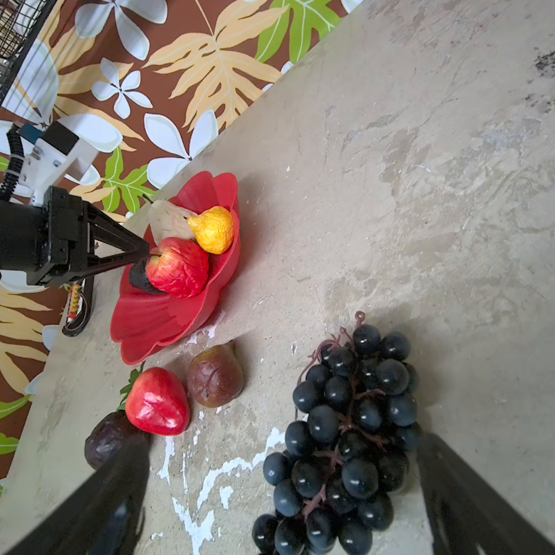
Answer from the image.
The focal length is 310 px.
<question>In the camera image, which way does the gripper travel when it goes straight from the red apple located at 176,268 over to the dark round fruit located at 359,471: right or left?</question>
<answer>right</answer>
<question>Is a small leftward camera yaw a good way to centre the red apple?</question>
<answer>yes</answer>
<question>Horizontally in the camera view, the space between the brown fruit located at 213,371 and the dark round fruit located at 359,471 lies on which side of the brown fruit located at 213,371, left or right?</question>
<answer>right</answer>
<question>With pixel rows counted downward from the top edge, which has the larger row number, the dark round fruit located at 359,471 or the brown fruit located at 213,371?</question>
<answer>the dark round fruit</answer>
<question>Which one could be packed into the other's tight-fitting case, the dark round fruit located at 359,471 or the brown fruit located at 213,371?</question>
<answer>the dark round fruit</answer>
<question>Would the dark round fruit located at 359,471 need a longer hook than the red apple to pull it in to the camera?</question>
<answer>no</answer>
